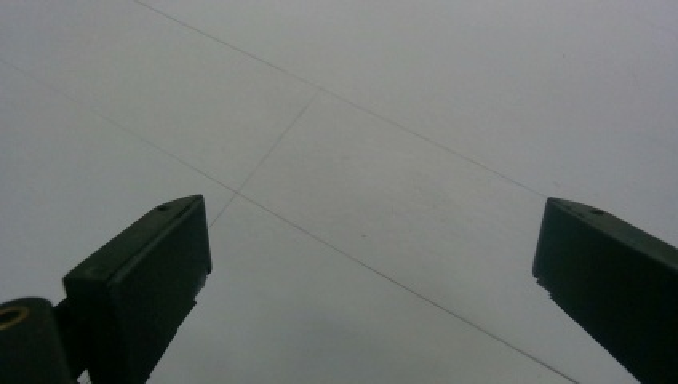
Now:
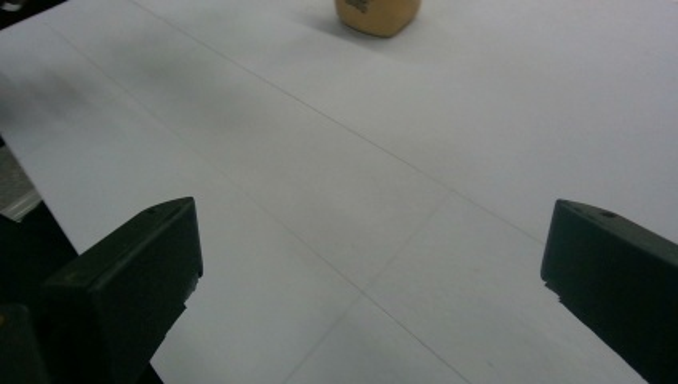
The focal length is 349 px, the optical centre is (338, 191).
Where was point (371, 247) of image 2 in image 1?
[243, 150]
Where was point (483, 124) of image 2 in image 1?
[348, 27]
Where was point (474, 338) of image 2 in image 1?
[348, 218]
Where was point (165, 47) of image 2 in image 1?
out of view
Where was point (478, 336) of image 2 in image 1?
[353, 216]
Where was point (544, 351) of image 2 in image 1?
[409, 218]
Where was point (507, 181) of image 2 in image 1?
[372, 79]
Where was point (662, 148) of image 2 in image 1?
[495, 45]
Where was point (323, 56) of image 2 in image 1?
out of view
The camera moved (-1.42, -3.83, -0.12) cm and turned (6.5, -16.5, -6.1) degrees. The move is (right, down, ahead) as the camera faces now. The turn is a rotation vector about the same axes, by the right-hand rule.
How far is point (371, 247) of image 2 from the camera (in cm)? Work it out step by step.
Same point in image 1: (243, 150)
Lens distortion: small
Without the rotation = (243, 150) rotated by (-6.5, 16.5, 6.1) degrees = (349, 186)
Shift in y = 186 − 247 = -61 px
Pixels from centre = 186 − 191 = -5 px
Depth = (focal length × move down − pixels from centre × move ahead) / shift = (349 × (-3.83) − (-5) × (-0.12)) / (-61) = (-1336.67 − 0.6) / (-61) = -1337.27 / (-61) = 21.9 cm
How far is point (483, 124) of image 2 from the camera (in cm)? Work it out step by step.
Same point in image 1: (348, 27)
Lens distortion: small
Without the rotation = (348, 27) rotated by (-6.5, 16.5, 6.1) degrees = (465, 73)
Shift in y = 73 − 124 = -51 px
Pixels from centre = 73 − 191 = -118 px
Depth = (focal length × move down − pixels from centre × move ahead) / shift = (349 × (-3.83) − (-118) × (-0.12)) / (-51) = (-1336.67 − 14.16) / (-51) = -1350.83 / (-51) = 26.5 cm
